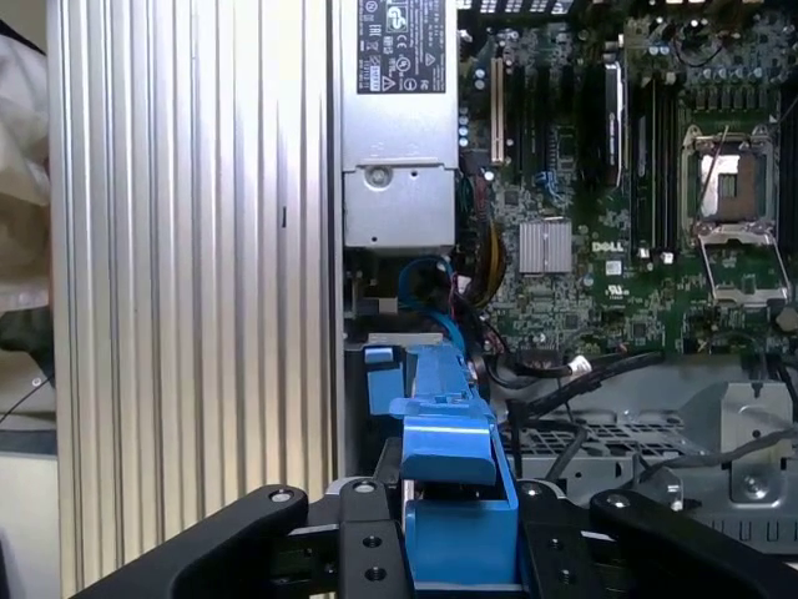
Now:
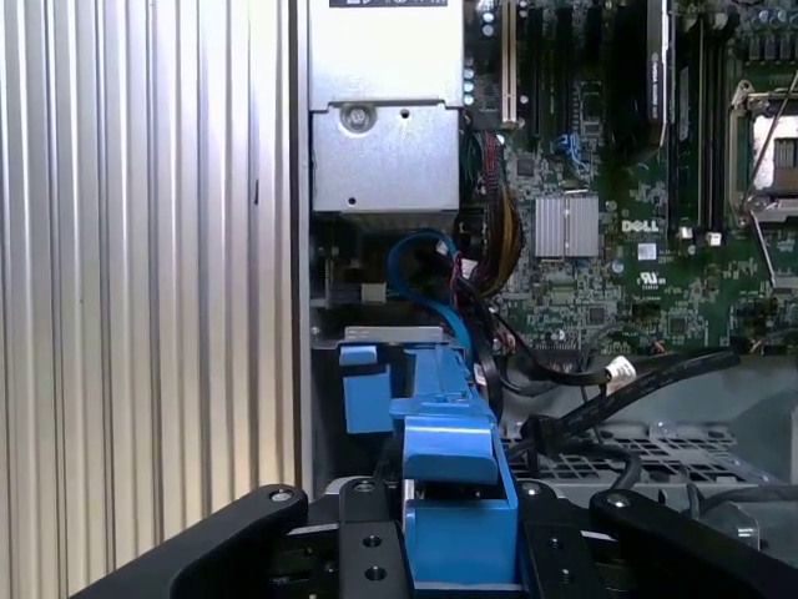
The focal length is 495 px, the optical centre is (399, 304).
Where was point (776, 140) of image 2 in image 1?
[719, 175]
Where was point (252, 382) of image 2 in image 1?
[281, 378]
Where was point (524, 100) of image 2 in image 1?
[510, 143]
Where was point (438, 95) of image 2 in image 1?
[439, 159]
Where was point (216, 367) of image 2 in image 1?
[250, 365]
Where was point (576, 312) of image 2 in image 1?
[554, 319]
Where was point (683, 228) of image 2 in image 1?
[642, 249]
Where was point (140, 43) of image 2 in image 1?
[185, 91]
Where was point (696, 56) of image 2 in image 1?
[650, 109]
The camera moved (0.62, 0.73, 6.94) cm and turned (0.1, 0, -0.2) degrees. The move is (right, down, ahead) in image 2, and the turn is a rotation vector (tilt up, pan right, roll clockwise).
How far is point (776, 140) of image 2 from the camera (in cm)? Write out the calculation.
In image 1: (719, 175)
Lens distortion: small
Without the rotation = (719, 175) rotated by (-0.1, 0, 0.2) degrees = (719, 177)
Shift in x = 719 − 776 = -57 px
Pixels from centre = 719 − 399 = 320 px
Depth = (focal length × move right − pixels from centre × move ahead) ÷ shift = (495 × 0.62 − 320 × 6.94) ÷ (-57) = (306.9 − 2220.8) ÷ (-57) = -1913.9 ÷ (-57) = 33.6 cm
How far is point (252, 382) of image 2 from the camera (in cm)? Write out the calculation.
In image 1: (281, 378)
Lens distortion: small
Without the rotation = (281, 378) rotated by (-0.1, 0, 0.2) degrees = (281, 378)
Shift in x = 281 − 252 = 29 px
Pixels from centre = 281 − 399 = -118 px
Depth = (focal length × move right − pixels from centre × move ahead) ÷ shift = (495 × 0.62 − (-118) × 6.94) ÷ 29 = (306.9 − (-818.92)) ÷ 29 = 1125.82 ÷ 29 = 38.8 cm
